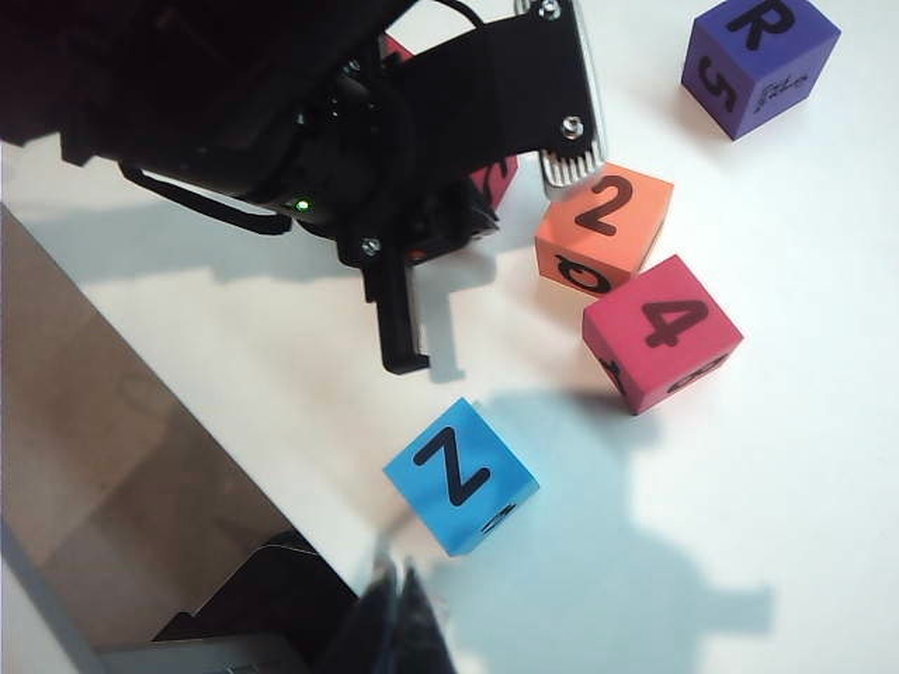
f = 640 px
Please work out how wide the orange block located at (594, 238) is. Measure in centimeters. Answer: Approximately 5.2 centimeters
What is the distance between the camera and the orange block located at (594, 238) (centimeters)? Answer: Approximately 30.7 centimeters
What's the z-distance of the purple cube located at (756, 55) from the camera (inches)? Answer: Approximately 12.6 inches
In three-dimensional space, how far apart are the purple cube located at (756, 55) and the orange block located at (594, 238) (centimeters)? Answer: Approximately 12.5 centimeters
